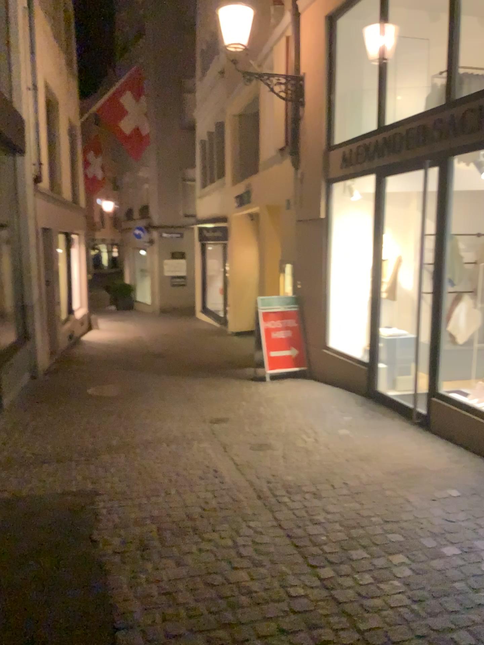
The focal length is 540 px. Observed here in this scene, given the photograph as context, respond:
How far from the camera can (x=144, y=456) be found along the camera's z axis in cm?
443

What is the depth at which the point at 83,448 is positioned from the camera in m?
4.59

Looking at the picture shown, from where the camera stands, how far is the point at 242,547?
3.00 m

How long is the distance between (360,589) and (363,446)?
2.08 metres

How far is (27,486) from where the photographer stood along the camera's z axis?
3.84m

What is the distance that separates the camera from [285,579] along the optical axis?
269 cm

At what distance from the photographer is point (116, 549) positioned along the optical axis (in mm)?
2959

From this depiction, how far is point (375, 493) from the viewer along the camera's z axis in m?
3.67

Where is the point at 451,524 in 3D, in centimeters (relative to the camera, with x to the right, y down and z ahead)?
(125, 124, 322)

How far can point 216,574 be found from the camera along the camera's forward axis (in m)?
2.73

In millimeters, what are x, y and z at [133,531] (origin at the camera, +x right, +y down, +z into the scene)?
(-627, 1263, 3164)

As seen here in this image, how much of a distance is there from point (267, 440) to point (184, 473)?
0.99 metres

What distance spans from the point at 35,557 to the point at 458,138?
175 inches

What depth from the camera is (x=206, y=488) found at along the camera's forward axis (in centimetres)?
379

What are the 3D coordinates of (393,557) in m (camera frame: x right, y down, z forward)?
(0.81, 1.28, 2.88)
